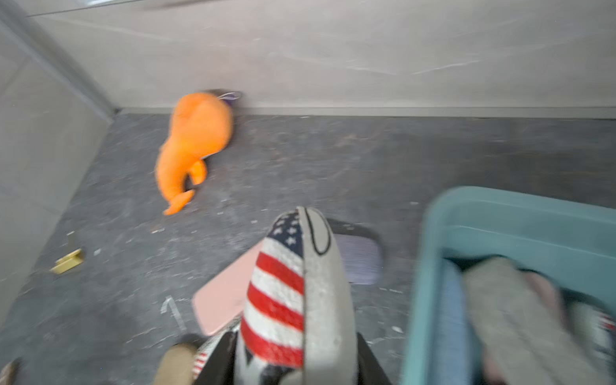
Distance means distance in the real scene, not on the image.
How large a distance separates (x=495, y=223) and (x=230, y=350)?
26.8cm

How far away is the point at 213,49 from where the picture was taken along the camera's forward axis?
494 millimetres

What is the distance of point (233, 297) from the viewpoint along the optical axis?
1.270 feet

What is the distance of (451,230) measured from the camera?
0.936 ft

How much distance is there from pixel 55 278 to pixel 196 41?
51.6 centimetres

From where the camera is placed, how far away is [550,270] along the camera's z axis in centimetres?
29.7

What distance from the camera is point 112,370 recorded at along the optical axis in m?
0.404

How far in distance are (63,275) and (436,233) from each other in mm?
660

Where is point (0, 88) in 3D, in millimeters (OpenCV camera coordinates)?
(-620, -195, 499)

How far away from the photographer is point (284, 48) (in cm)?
46.3

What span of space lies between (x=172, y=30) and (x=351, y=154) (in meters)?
0.394

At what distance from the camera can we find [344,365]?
0.217 feet

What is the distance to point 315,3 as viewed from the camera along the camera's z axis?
1.274 feet

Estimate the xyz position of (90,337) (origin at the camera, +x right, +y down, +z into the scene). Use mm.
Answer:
(-374, 232, 433)

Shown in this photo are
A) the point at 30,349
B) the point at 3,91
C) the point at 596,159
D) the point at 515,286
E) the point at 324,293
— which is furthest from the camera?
the point at 3,91

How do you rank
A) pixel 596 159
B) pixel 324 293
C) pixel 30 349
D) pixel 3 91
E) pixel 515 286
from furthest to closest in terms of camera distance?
pixel 3 91 → pixel 30 349 → pixel 596 159 → pixel 515 286 → pixel 324 293

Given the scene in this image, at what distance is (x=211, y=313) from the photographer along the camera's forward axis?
1.262 ft

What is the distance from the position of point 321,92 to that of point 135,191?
43.9cm

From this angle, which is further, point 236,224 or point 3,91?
point 3,91

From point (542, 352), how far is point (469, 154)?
0.914 ft

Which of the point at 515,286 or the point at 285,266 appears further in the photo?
the point at 515,286

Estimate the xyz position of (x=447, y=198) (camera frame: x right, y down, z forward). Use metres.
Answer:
(0.124, 0.005, 0.245)

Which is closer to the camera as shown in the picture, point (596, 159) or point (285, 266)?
point (285, 266)
